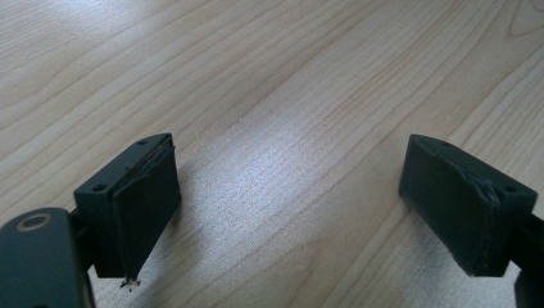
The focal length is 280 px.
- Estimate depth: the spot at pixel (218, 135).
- 111 mm.
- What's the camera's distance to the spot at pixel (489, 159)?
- 109 mm.
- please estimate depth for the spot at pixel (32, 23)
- 135 mm.
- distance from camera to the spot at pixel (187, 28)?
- 135 mm.
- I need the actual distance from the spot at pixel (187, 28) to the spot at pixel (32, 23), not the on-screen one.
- 75 mm.
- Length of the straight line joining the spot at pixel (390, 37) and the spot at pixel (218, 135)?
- 96 mm.
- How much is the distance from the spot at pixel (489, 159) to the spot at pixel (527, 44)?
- 73 mm.
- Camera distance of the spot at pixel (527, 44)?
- 135 mm.
